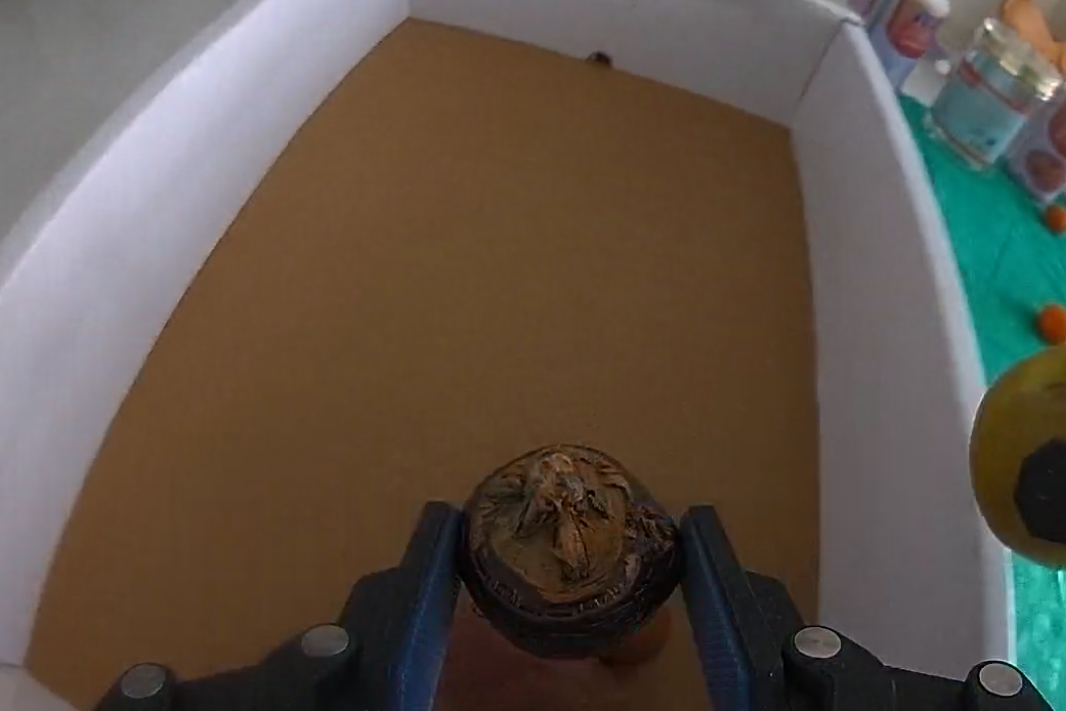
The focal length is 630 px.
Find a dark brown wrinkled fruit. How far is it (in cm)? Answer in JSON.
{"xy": [565, 551], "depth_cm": 9.9}
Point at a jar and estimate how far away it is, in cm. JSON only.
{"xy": [990, 106], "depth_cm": 41.6}
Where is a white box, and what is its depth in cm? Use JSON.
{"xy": [883, 254], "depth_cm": 24.4}
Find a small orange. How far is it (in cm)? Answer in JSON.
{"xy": [644, 649], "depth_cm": 18.5}
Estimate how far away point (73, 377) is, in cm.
16.8
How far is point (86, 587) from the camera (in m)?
0.164
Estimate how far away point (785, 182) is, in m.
0.363
